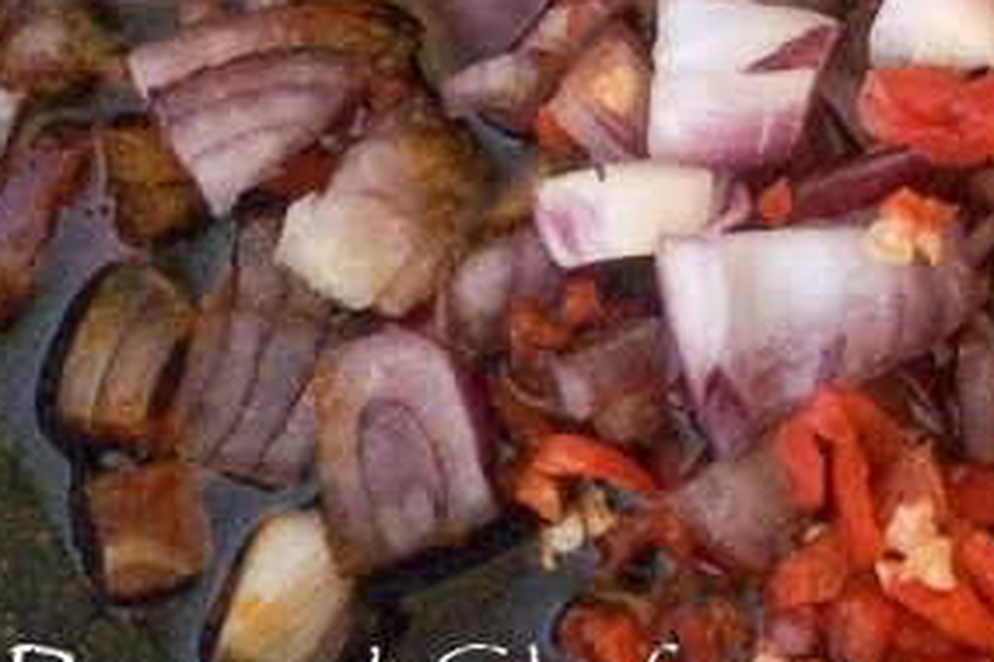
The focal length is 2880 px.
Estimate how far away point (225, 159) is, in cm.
21.8
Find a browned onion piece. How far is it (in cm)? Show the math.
Pixel: (799, 316)
Edges: (673, 345), (974, 281)
Span in pixels = sqrt((974 - 673)**2 + (345 - 281)**2) = 308 px
Actual span ~ 2.2 cm
Depth = focal length * actual span / span in pixels = 2880 * 2.2 / 308 = 20.6 cm
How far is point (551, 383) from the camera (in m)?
0.22
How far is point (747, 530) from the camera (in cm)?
21.5
